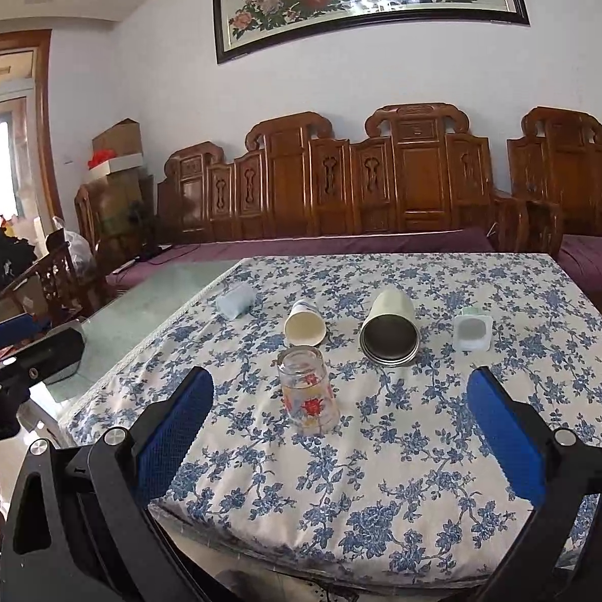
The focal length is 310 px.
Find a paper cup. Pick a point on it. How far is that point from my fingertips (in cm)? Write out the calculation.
Where the fingertips would meet: pixel (343, 369), depth ≈ 12.9 cm
Paper cup: pixel (304, 327), depth ≈ 53.7 cm
Forward = object depth - fingertip depth = 53.7 - 12.9 = 40.8 cm
Right of the fingertips ≈ -6.4 cm
Down from the fingertips ≈ 4.0 cm
Straight-line distance = √(forward² + right² + down²) = √(40.8² + (-6.4)² + 4.0²) = 41.5 cm
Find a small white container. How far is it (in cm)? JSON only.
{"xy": [470, 327], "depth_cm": 46.7}
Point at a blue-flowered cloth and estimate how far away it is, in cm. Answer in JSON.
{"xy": [405, 497], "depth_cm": 26.7}
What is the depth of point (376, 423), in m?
0.371
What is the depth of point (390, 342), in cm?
47.6
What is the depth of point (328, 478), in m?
0.302
